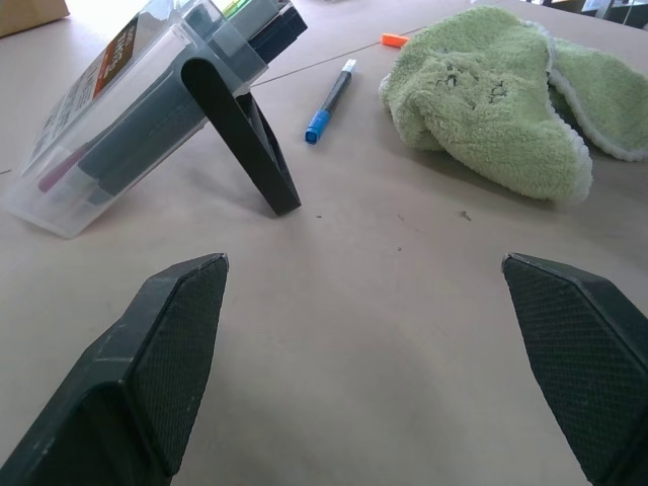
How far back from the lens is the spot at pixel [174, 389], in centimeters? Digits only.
7
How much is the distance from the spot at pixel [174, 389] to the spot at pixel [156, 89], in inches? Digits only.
5
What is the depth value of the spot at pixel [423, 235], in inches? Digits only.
7
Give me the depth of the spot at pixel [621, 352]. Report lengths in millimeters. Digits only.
62
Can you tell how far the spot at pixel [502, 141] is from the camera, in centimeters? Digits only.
20
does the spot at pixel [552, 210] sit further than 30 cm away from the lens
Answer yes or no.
No.
